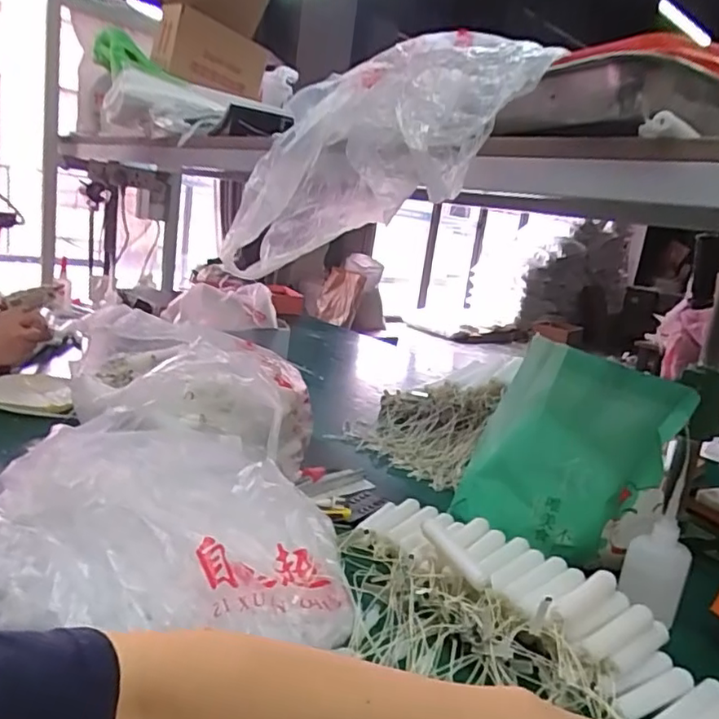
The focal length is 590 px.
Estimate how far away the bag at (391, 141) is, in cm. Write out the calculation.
Edges: (244, 187), (561, 54)
True size ~ 35.3 cm
Size in the image = sqrt((561 - 244)**2 + (187 - 54)**2) = 344 px
Depth = focal length * true size / size in the image = 590 * 35.3 / 344 = 60.5 cm
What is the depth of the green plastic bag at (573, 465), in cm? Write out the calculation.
Edges: (621, 363), (532, 546)
True size ~ 22.3 cm
Size in the image = sqrt((621 - 532)**2 + (546 - 363)**2) = 203 px
Depth = focal length * true size / size in the image = 590 * 22.3 / 203 = 64.8 cm
